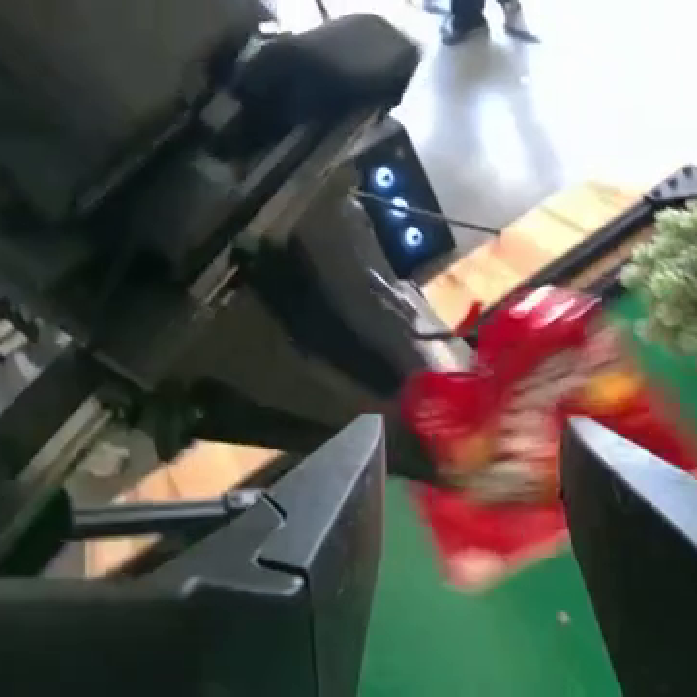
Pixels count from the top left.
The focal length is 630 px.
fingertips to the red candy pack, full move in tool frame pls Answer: right: 0.7 in, up: 0.1 in, forward: 1.2 in
